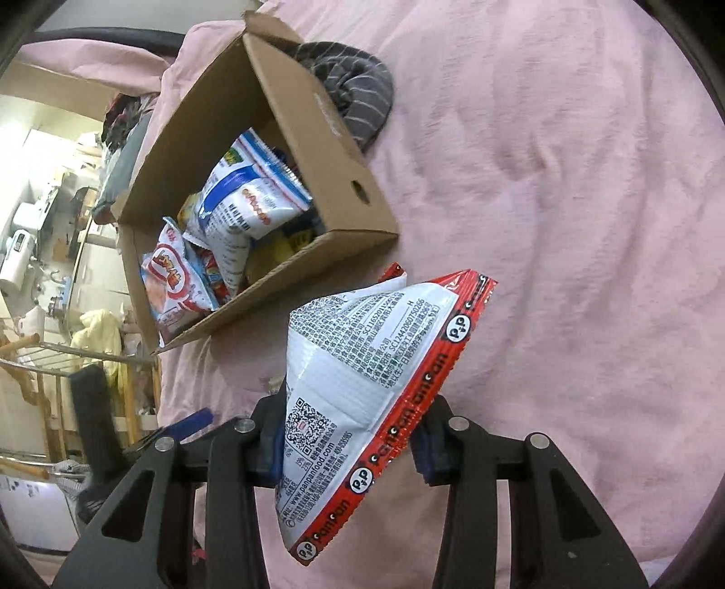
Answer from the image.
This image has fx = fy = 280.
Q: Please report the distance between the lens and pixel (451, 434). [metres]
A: It's roughly 0.071 metres from the lens.
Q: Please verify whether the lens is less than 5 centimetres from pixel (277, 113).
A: Nope
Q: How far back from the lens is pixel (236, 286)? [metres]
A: 0.192 metres from the camera.
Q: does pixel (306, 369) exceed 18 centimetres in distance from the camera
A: Nope
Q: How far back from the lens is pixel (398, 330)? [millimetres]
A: Somewhere near 72 millimetres.
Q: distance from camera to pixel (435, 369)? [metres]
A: Looks like 0.067 metres.
